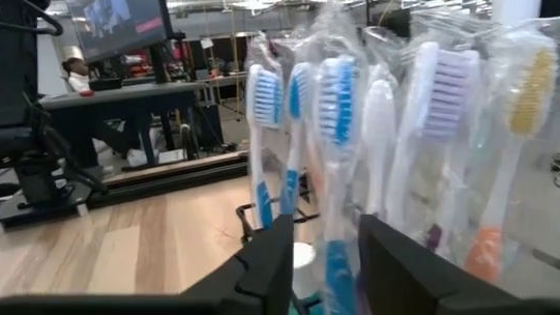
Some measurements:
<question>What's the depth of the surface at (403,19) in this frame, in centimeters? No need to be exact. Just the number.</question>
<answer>456</answer>
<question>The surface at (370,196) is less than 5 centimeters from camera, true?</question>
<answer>No.</answer>
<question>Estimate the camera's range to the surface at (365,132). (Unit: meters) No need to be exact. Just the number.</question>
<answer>0.11</answer>
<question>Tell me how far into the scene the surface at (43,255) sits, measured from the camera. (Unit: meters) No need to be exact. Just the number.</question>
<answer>0.42</answer>
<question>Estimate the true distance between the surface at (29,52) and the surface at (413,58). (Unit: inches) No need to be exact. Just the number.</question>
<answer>23</answer>
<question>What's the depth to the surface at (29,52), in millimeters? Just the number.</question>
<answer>510</answer>
